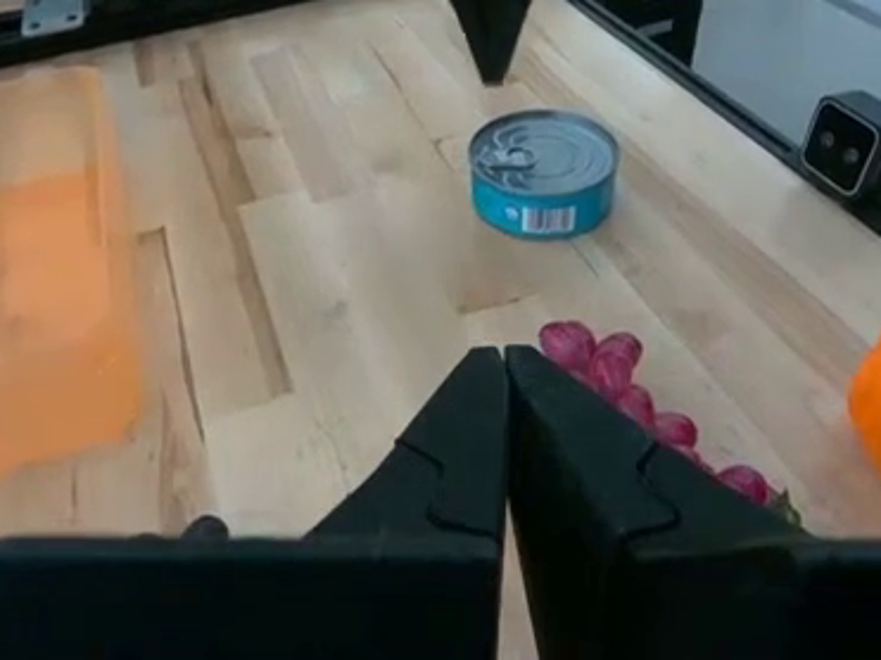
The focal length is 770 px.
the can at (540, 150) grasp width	7.6 centimetres
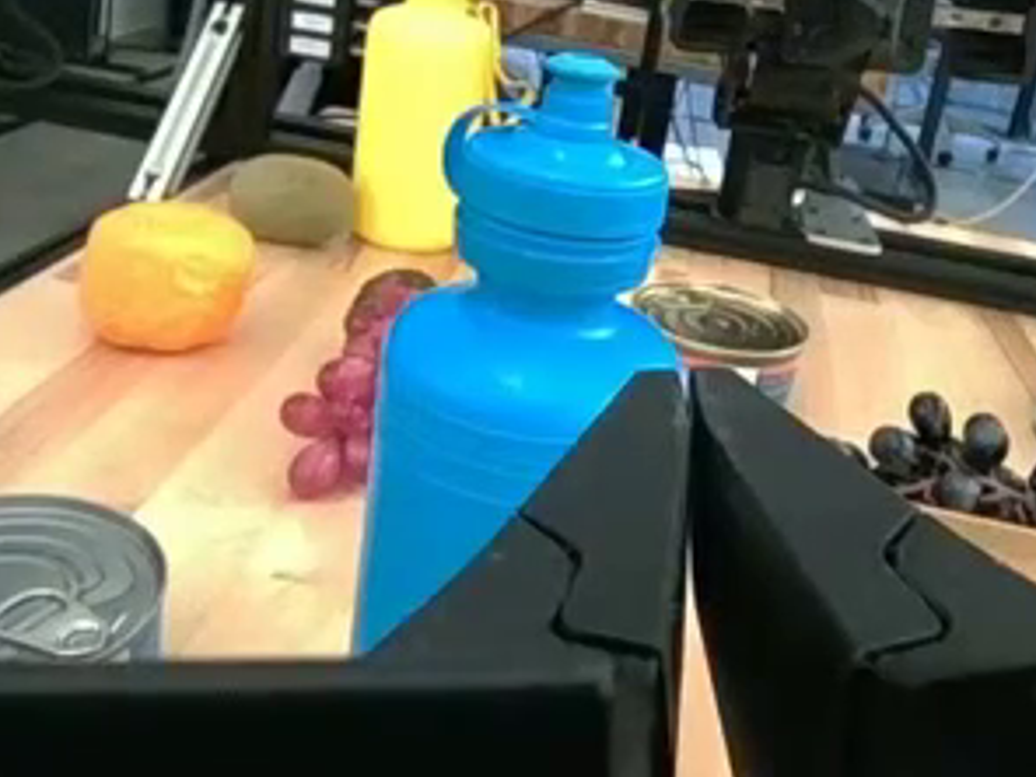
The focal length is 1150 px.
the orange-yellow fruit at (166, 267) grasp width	6.9 centimetres
